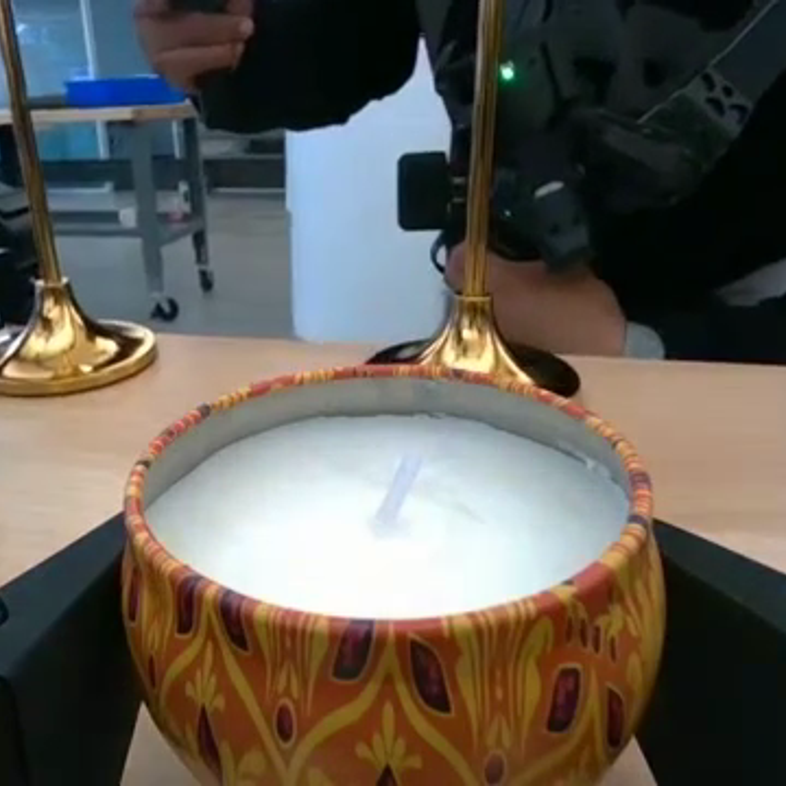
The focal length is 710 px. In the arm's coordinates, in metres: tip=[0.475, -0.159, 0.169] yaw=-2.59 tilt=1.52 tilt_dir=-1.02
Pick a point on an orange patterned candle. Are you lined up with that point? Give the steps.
Orange patterned candle: pixel (391, 573)
Spot straight below the gripper: (358, 523)
Gap right in the picture ≈ 0.002 m
Gap up in the picture ≈ -0.031 m
Picture right, in the arm's axes = (cos(yaw), sin(yaw)) = (cos(-2.59), sin(-2.59)) = (-0.852, -0.524)
Picture up, in the arm's axes = (-sin(yaw), cos(yaw)) = (0.524, -0.852)
Move = gap right × picture right + gap up × picture up = 0.002 × (-0.852, -0.524) + (-0.031) × (0.524, -0.852) = (-0.018, 0.025) m
Goal = tip + move = (0.475, -0.159) + (-0.018, 0.025) = (0.457, -0.134) m
Length of the move = √((-0.018)² + 0.025²) = 0.031 m
Lined up (within 0.02 m)? 0.031 ≥ 0.02, so no
